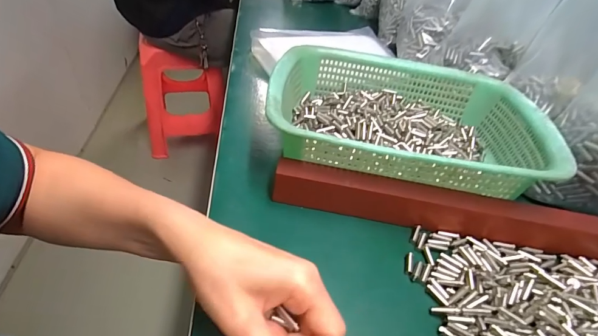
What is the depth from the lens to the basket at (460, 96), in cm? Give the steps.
Edges: (266, 94), (572, 153)
Physical span across the line of sight: about 35.7 cm
Span in the image = sqrt((572 - 266)^2 + (153 - 94)^2) = 312 px
Focal length: about 340 px
Distance = focal length * physical span / span in the image = 340 * 35.7 / 312 = 38.9 cm
